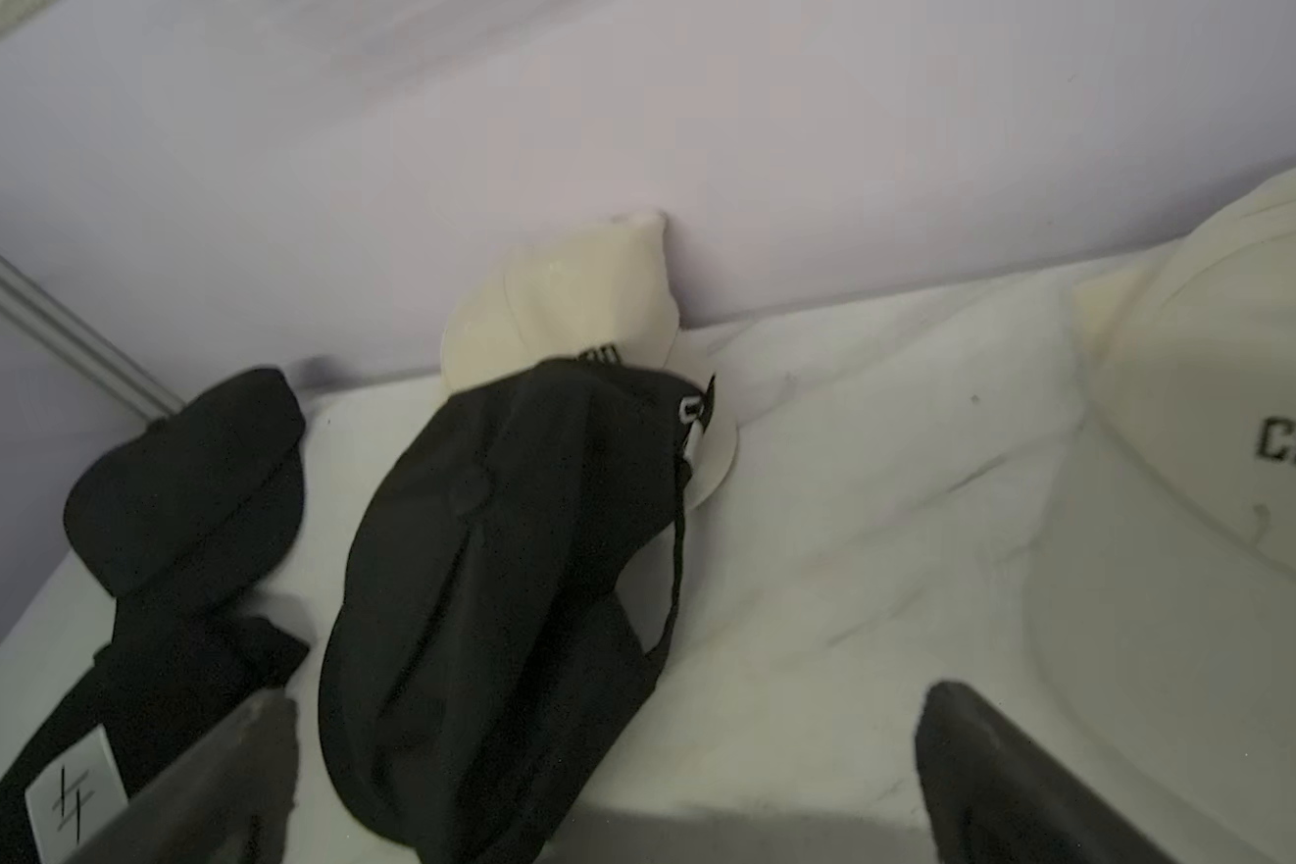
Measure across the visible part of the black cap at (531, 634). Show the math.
Actual span ≈ 13.3 cm
Endpoints: (345, 588), (662, 667)
Span in the image = √((662 − 345)² + (667 − 588)²) = 327 px
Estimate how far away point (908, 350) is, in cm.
35.3
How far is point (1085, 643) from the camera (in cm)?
23.3
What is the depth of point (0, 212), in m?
0.601
